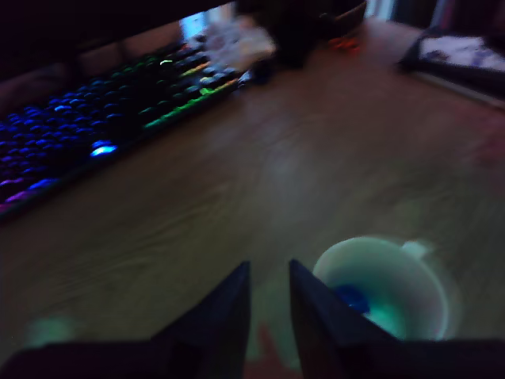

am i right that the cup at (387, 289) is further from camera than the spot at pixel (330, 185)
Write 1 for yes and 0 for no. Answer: 0
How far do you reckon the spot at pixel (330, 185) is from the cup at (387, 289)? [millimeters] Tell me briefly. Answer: Straight line: 152 millimeters.
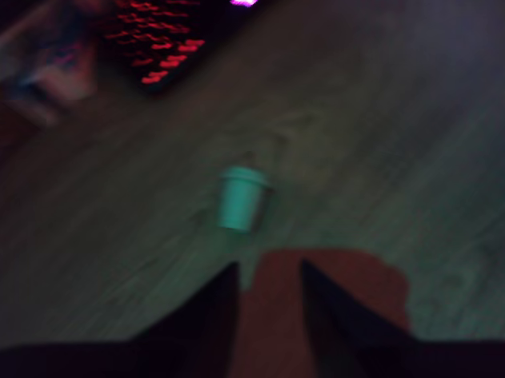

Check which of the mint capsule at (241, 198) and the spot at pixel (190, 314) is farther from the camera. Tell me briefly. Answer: Farther: the mint capsule at (241, 198)
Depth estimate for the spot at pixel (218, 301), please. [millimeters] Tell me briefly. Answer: Close to 95 millimeters.
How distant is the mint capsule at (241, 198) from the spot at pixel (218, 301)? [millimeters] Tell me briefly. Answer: Around 162 millimeters.
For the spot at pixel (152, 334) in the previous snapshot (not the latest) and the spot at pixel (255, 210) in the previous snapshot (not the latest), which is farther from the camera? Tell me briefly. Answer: Looks like the spot at pixel (255, 210) in the previous snapshot (not the latest).
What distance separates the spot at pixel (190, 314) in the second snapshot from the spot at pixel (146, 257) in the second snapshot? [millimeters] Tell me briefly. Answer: approx 212 millimeters
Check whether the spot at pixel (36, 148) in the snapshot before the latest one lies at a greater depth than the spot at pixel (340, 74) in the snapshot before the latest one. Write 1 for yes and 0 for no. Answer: 0
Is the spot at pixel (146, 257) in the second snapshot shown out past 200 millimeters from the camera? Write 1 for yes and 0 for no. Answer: 1
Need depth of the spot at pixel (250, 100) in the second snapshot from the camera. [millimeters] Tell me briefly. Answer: It's 329 millimeters away.
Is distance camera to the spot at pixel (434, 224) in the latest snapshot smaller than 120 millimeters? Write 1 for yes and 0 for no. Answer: 0
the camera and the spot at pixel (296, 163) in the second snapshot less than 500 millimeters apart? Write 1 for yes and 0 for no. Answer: 1
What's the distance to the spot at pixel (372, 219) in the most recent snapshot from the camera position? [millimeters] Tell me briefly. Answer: The camera is 245 millimeters from the spot at pixel (372, 219) in the most recent snapshot.
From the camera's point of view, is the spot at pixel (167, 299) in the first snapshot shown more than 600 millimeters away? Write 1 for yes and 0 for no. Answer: 0
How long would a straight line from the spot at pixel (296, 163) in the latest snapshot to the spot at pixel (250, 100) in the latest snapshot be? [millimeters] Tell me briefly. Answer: About 83 millimeters apart.
